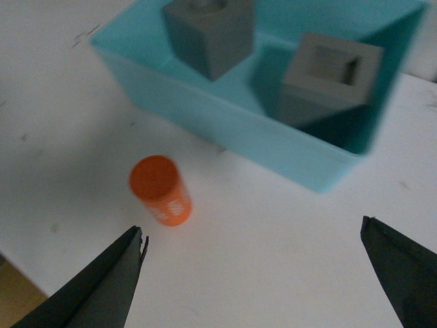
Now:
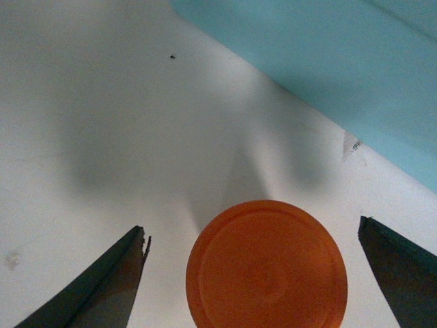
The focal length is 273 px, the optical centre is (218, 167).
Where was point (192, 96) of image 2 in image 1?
[142, 140]
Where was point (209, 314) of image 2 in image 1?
[137, 189]
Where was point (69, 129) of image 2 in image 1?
[82, 163]
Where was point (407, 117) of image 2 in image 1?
[222, 130]
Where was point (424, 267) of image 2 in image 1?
on the gripper
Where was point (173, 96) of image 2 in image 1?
[133, 141]
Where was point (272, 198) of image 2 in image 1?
[183, 180]
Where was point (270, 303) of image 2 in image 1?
[155, 183]
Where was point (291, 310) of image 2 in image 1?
[162, 184]
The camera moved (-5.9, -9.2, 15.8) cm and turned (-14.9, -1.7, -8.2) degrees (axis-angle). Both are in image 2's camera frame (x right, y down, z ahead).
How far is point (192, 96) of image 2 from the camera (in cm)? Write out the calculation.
Same point in image 1: (142, 140)
Lens distortion: small
With the camera's turn undone = (142, 140) rotated by (14.9, 1.7, 8.2) degrees = (156, 54)
Parallax in y = 54 − 96 = -42 px
Pixels from centre = 54 − 167 = -113 px
Depth = (focal length × move down − pixels from centre × move ahead) ÷ parallax = (273 × (-9.2) − (-113) × 15.8) ÷ (-42) = (-2511.6 − (-1785.4)) ÷ (-42) = -726.2 ÷ (-42) = 17.3 cm
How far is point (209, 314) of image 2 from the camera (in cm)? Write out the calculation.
Same point in image 1: (137, 189)
Lens distortion: small
With the camera's turn undone = (137, 189) rotated by (14.9, 1.7, 8.2) degrees = (147, 106)
Parallax in y = 106 − 314 = -208 px
Pixels from centre = 106 − 167 = -61 px
Depth = (focal length × move down − pixels from centre × move ahead) ÷ parallax = (273 × (-9.2) − (-61) × 15.8) ÷ (-208) = (-2511.6 − (-963.8)) ÷ (-208) = -1547.8 ÷ (-208) = 7.4 cm
